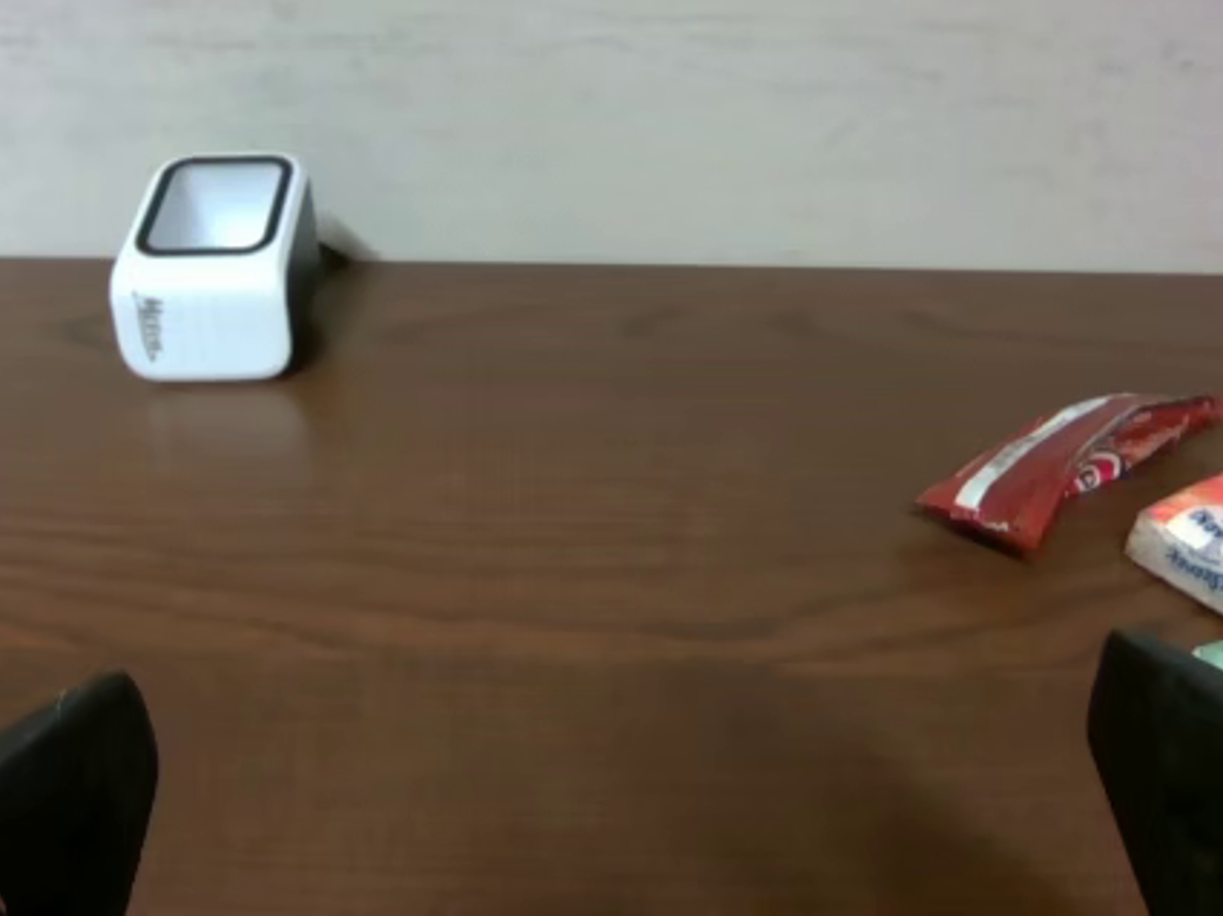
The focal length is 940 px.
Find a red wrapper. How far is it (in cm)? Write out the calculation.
Pixel: (1075, 452)
Edge pixels: (1046, 417), (1093, 487)
Apparent size = √((1093 - 1046)² + (487 - 417)²) = 84 px
Physical size ≈ 3.4 cm
Distance = focal length · physical size / apparent size = 940 · 3.4 / 84 = 38.0 cm
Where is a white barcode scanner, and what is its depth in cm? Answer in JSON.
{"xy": [213, 274], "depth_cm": 45.6}
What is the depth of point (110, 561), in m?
0.368
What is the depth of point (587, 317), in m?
0.555
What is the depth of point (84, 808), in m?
0.083
